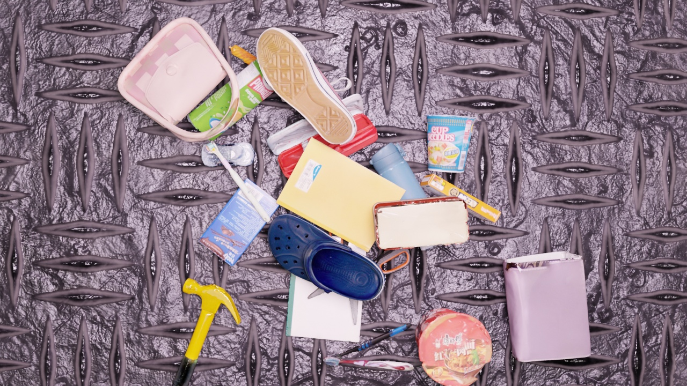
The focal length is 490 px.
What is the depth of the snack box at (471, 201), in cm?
97.7
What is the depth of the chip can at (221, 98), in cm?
94.3
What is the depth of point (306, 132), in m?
0.90
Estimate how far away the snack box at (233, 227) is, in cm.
97.7
